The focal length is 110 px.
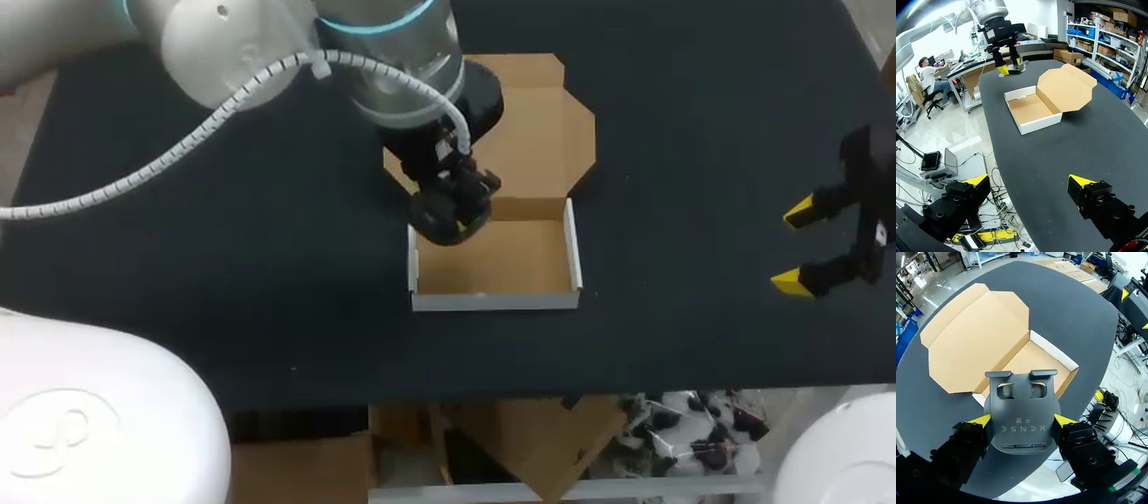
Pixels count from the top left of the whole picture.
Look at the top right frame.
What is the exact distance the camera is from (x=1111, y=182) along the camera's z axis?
0.21 m

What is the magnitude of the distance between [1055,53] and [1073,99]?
2227 millimetres

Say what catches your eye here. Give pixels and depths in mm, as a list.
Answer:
- box (1032, 111): 414 mm

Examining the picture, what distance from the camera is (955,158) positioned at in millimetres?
994

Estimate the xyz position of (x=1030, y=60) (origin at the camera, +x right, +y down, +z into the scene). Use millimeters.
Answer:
(156, -1398, 2058)

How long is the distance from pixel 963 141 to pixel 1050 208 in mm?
1364

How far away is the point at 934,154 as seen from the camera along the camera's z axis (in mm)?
798

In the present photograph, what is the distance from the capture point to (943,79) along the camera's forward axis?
6.330ft

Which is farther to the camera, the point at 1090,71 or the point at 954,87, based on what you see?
the point at 1090,71

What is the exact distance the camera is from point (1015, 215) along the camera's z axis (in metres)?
0.70

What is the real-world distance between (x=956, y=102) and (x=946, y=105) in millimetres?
348

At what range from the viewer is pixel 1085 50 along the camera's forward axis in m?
2.18

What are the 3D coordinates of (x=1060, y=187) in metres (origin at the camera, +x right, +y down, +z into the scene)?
(0.093, 0.150, 0.230)

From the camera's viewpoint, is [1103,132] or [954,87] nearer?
[1103,132]

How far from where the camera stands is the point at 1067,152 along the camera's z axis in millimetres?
290

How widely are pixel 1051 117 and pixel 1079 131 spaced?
0.358 feet

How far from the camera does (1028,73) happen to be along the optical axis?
668mm

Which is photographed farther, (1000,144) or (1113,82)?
(1113,82)
